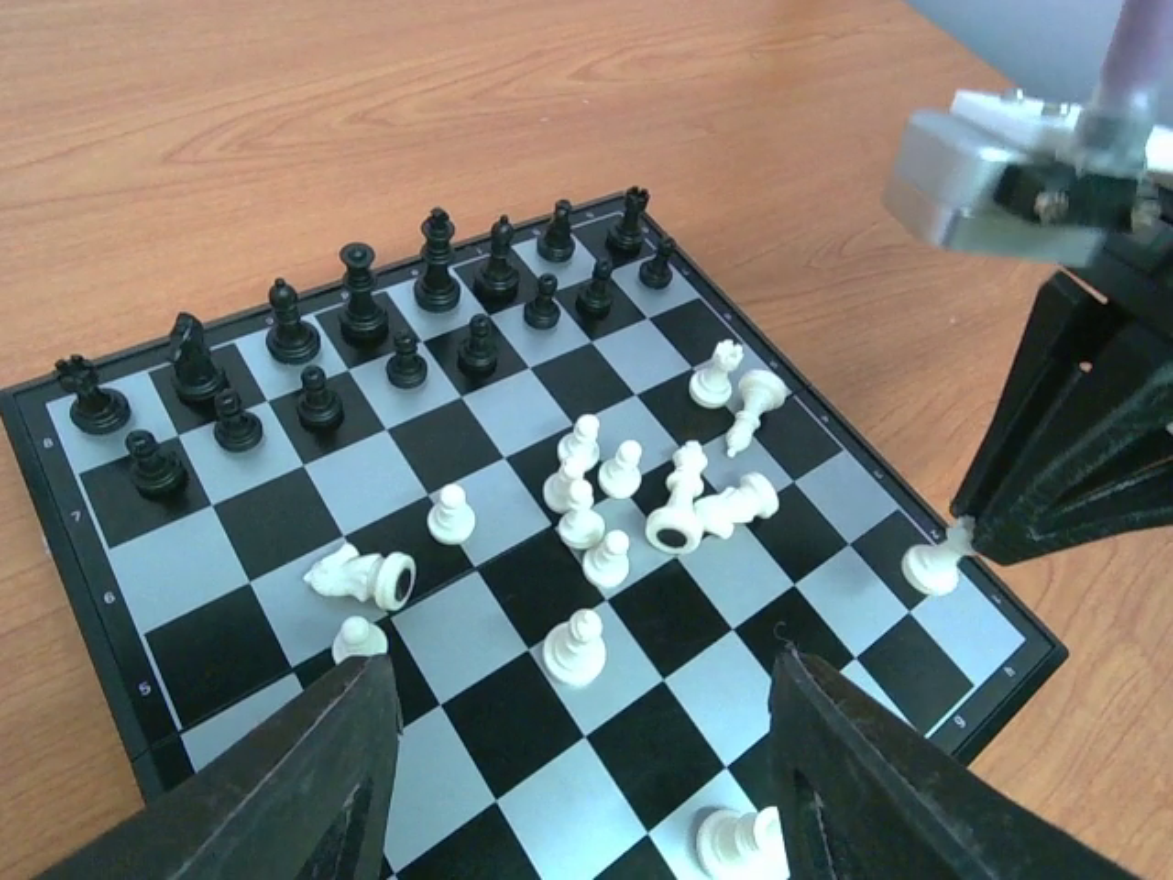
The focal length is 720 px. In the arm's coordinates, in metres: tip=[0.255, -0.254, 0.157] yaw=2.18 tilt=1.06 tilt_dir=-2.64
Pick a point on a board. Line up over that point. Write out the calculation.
Board: pixel (526, 778)
Going straight down, the gripper lands at: (494, 829)
Error right in the image ≈ 0.008 m
Error up in the image ≈ 0.014 m
Image right, in the arm's axes = (cos(yaw), sin(yaw)) = (cos(2.18), sin(2.18)) = (-0.572, 0.820)
Image up, in the arm's axes = (-sin(yaw), cos(yaw)) = (-0.820, -0.572)
Move = error right · image right + error up · image up = 0.008 · (-0.572, 0.820) + 0.014 · (-0.820, -0.572) = (-0.016, -0.001) m
Goal = tip + move = (0.255, -0.254) + (-0.016, -0.001) = (0.239, -0.255) m
Distance to move = √((-0.016)² + (-0.001)²) = 0.016 m
Already lined up (within 0.02 m)? 0.016 < 0.02, so yes
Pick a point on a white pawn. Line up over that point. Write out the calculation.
White pawn: pixel (710, 389)
Going straight down, the gripper lands at: (494, 829)
Error right in the image ≈ 0.075 m
Error up in the image ≈ 0.160 m
Image right, in the arm's axes = (cos(yaw), sin(yaw)) = (cos(2.18), sin(2.18)) = (-0.572, 0.820)
Image up, in the arm's axes = (-sin(yaw), cos(yaw)) = (-0.820, -0.572)
Move = error right · image right + error up · image up = 0.075 · (-0.572, 0.820) + 0.160 · (-0.820, -0.572) = (-0.174, -0.030) m
Goal = tip + move = (0.255, -0.254) + (-0.174, -0.030) = (0.081, -0.284) m
Distance to move = √((-0.174)² + (-0.030)²) = 0.177 m
Already lined up (within 0.02 m)? 0.177 ≥ 0.02, so no
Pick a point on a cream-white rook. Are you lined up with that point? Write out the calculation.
Cream-white rook: pixel (763, 393)
Going straight down, the gripper lands at: (494, 829)
Error right in the image ≈ 0.095 m
Error up in the image ≈ 0.157 m
Image right, in the arm's axes = (cos(yaw), sin(yaw)) = (cos(2.18), sin(2.18)) = (-0.572, 0.820)
Image up, in the arm's axes = (-sin(yaw), cos(yaw)) = (-0.820, -0.572)
Move = error right · image right + error up · image up = 0.095 · (-0.572, 0.820) + 0.157 · (-0.820, -0.572) = (-0.183, -0.012) m
Goal = tip + move = (0.255, -0.254) + (-0.183, -0.012) = (0.072, -0.266) m
Distance to move = √((-0.183)² + (-0.012)²) = 0.183 m
Lined up (within 0.02 m)? 0.183 ≥ 0.02, so no
